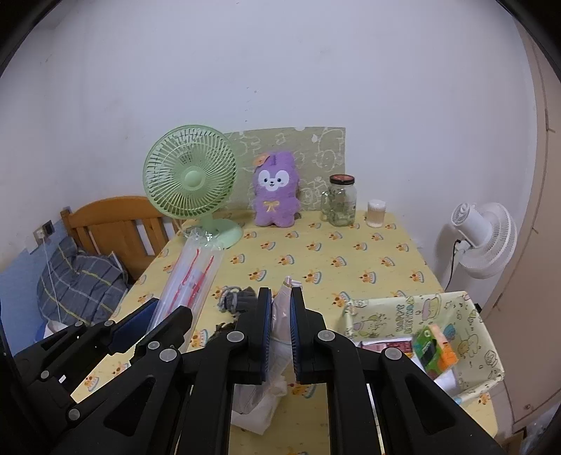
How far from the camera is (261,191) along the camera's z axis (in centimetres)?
61.2

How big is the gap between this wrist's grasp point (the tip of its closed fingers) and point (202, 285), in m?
0.070

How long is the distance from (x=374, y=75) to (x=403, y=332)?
676 millimetres

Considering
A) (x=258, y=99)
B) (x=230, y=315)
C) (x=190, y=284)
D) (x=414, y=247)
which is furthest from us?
(x=258, y=99)

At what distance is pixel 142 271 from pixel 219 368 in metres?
1.075

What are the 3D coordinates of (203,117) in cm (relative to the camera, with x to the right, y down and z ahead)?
(-24.1, -39.3, 58.1)

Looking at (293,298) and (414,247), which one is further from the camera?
(414,247)

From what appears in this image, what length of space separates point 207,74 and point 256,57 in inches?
6.28

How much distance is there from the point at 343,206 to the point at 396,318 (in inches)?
15.22

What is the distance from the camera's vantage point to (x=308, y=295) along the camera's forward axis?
0.395 meters

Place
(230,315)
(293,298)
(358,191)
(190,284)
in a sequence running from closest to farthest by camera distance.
1. (293,298)
2. (190,284)
3. (230,315)
4. (358,191)

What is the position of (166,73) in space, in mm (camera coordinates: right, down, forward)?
(-380, -562, 489)

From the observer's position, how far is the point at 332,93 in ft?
1.703

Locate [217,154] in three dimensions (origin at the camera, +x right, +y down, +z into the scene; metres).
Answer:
(-0.130, -0.181, 0.422)

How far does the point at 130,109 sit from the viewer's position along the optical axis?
21.76 inches

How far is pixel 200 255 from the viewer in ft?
0.539

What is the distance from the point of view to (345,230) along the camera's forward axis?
1.943 feet

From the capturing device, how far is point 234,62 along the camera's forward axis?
1.574ft

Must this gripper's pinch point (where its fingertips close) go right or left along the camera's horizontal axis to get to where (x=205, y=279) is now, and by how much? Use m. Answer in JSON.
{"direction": "left", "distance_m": 0.060}

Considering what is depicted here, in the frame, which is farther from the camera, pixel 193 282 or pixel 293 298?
pixel 193 282

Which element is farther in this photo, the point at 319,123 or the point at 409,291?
the point at 319,123

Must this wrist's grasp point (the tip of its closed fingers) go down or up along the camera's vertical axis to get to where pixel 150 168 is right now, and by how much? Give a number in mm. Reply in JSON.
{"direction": "up", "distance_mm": 184}

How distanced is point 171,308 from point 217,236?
1.488 ft

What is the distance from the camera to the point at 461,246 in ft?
1.815

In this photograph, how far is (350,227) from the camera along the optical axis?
0.603m

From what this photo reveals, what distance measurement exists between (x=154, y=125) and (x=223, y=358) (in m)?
0.806

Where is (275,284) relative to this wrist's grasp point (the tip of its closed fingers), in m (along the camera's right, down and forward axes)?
(-0.007, 0.054, 0.299)
